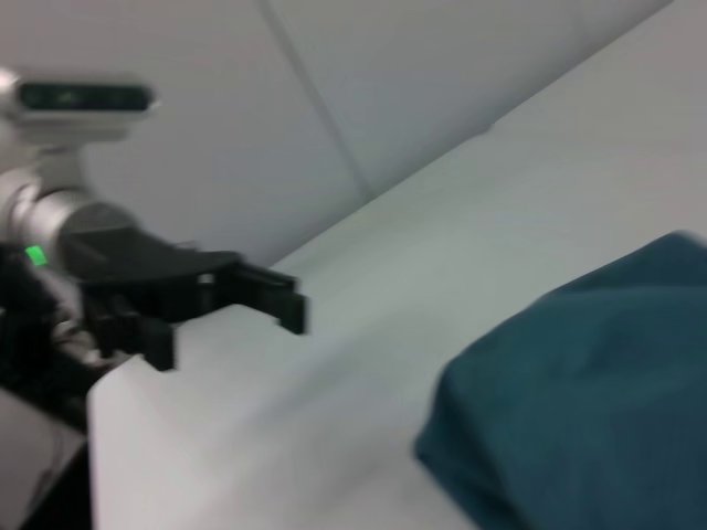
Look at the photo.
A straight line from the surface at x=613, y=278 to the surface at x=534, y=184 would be twenty-one centimetres long.
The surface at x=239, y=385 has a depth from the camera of sixty centimetres.
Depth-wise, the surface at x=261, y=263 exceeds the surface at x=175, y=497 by thirty-six centimetres.
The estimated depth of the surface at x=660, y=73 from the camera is seventy-four centimetres.
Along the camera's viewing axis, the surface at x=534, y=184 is sixty-five centimetres out.
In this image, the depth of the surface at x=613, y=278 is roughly forty-six centimetres.
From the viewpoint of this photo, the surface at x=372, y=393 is forty-eight centimetres away.
